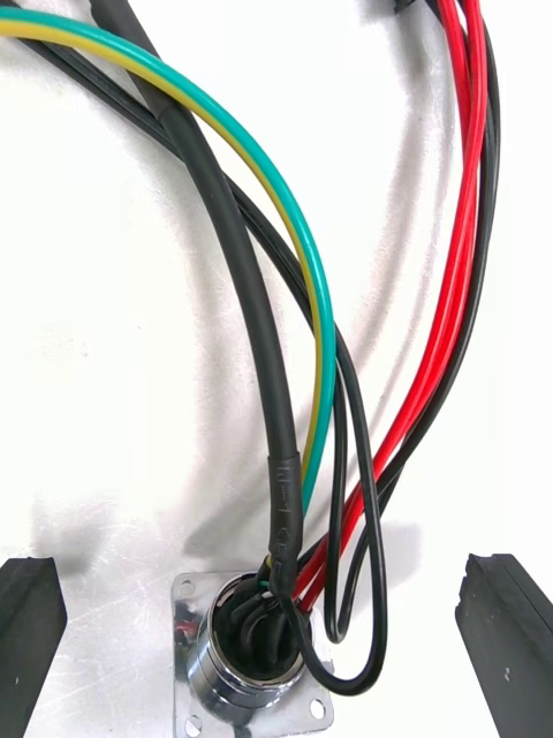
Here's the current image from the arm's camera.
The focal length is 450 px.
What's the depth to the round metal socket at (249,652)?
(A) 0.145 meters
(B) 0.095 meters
(B)
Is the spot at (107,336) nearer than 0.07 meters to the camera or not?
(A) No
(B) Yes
(A)
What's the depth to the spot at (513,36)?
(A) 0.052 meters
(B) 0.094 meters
(B)
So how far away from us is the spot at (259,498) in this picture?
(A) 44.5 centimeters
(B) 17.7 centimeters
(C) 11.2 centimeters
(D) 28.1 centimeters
(C)
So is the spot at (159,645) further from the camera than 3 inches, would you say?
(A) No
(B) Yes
(B)
